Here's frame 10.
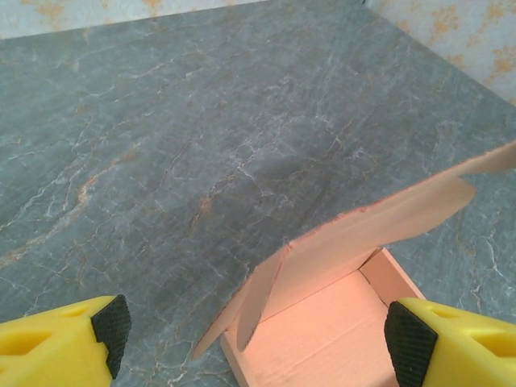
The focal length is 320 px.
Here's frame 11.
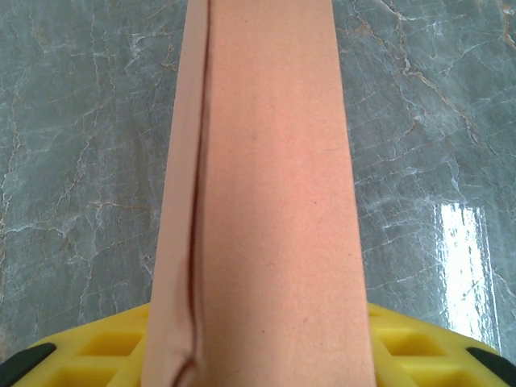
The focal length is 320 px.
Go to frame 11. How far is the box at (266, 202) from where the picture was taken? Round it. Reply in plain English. From the lens, the box at (266, 202) is about 0.06 m away.
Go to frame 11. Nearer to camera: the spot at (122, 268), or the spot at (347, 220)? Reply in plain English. Between the spot at (122, 268) and the spot at (347, 220), the one that comes first in depth is the spot at (347, 220).
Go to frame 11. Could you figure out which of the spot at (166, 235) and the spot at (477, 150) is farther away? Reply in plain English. Of the spot at (166, 235) and the spot at (477, 150), the one with the larger depth is the spot at (477, 150).
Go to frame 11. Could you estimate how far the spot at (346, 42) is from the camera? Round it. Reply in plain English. The distance from the camera to the spot at (346, 42) is 0.21 m.
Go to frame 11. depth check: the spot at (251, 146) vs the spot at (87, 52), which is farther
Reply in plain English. For the spot at (251, 146) versus the spot at (87, 52), the deeper object is the spot at (87, 52).
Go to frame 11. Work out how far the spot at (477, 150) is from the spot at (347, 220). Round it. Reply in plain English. The straight-line distance between the spot at (477, 150) and the spot at (347, 220) is 0.15 m.
